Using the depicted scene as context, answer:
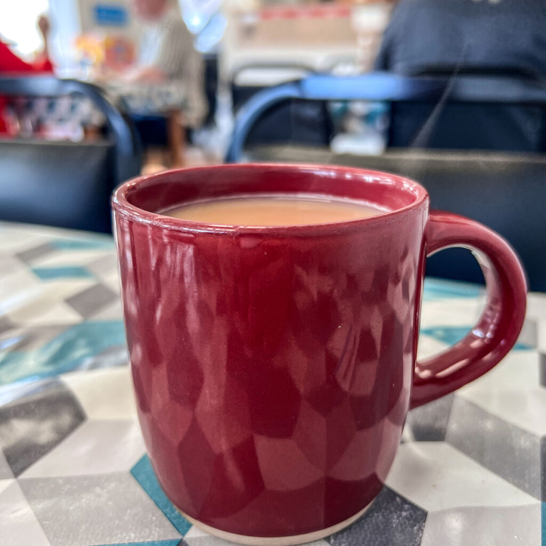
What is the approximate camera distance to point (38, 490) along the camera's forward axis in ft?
0.82

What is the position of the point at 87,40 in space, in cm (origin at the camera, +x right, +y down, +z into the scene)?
(-143, -179, 385)

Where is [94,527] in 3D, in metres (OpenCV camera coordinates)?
(-0.08, 0.12, 0.23)

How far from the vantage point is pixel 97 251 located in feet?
1.89

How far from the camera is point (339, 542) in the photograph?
0.72 ft

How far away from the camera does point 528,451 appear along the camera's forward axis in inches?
11.0

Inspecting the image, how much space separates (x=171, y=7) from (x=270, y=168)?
3.84 m

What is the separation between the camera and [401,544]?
0.22 m

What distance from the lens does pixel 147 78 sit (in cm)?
313

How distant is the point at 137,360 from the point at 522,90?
580mm

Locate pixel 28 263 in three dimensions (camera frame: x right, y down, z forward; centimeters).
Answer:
(-26, -1, 54)

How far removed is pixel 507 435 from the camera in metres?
0.29

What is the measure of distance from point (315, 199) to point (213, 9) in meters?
6.42

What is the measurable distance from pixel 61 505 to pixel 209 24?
21.2 feet

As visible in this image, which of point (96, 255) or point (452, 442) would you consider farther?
point (96, 255)

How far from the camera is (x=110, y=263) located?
1.78 feet

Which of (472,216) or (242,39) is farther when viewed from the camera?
(242,39)

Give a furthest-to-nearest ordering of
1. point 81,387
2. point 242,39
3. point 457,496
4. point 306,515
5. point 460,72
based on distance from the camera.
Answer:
point 242,39
point 460,72
point 81,387
point 457,496
point 306,515

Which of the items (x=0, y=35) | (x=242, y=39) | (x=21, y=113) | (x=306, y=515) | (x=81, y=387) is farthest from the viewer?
(x=242, y=39)

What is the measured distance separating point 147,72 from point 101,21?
2.47m

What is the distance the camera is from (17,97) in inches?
100.0

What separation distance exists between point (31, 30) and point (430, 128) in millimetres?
4892

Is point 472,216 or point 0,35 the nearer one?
point 472,216
